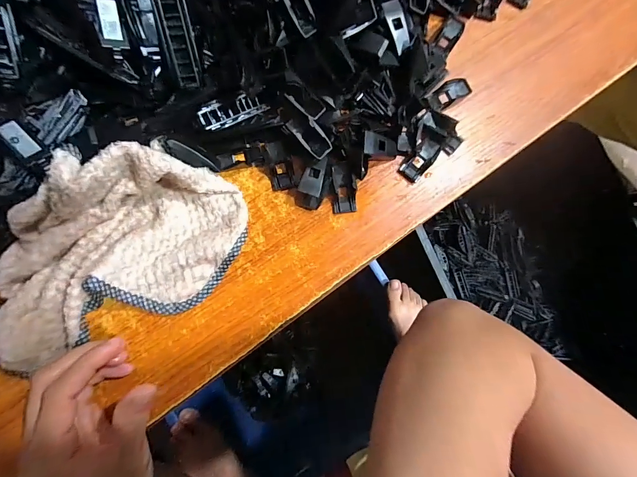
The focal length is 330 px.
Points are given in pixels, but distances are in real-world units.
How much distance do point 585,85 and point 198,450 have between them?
646 millimetres

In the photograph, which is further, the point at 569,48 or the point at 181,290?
the point at 569,48

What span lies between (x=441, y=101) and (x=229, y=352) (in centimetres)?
27.6

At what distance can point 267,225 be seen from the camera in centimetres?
26.6

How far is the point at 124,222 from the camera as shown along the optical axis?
244 millimetres

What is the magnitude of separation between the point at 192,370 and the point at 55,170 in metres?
0.162

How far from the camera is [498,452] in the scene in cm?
13.4

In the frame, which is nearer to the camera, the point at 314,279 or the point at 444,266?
the point at 314,279

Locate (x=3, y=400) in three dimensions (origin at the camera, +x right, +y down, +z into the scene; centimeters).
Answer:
(-22.5, 11.6, 23.4)

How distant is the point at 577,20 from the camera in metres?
0.314

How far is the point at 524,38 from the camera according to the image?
30.8 centimetres

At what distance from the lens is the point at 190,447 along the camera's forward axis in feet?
1.581

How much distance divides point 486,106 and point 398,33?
0.105 m

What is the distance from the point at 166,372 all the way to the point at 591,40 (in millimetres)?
480

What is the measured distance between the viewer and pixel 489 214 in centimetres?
77.6

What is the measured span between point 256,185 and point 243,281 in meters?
0.079

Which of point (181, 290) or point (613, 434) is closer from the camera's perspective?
point (613, 434)

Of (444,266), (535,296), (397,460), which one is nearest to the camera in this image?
(397,460)

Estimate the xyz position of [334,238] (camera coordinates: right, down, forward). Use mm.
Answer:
(14, 0, 270)

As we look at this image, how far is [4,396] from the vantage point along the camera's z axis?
9.22 inches

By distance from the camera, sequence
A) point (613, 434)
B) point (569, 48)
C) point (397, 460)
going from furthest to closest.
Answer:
point (569, 48) > point (613, 434) > point (397, 460)

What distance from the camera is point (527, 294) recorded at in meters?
0.784

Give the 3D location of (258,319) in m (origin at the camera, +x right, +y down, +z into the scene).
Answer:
(-0.047, 0.064, 0.258)
